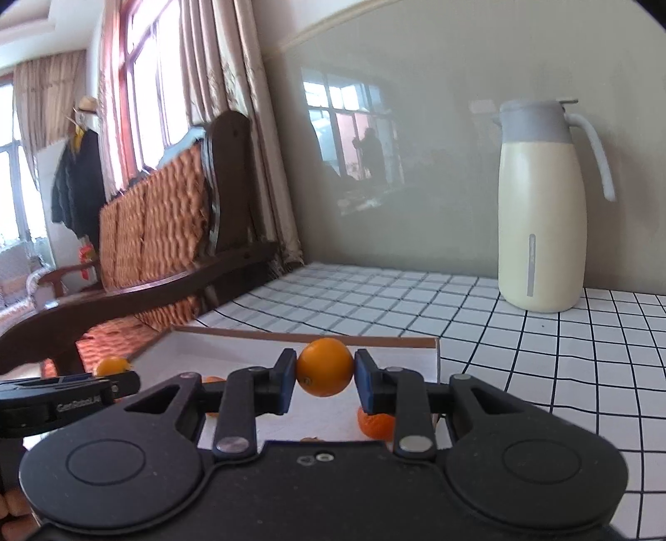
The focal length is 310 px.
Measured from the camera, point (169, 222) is 76.5 cm away.
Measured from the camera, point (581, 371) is 21.7 cm away.
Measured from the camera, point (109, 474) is 3.9 cm away.
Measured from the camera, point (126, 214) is 113.2 cm away.
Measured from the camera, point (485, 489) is 4.1 cm away.
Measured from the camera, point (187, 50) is 65.6 cm away.
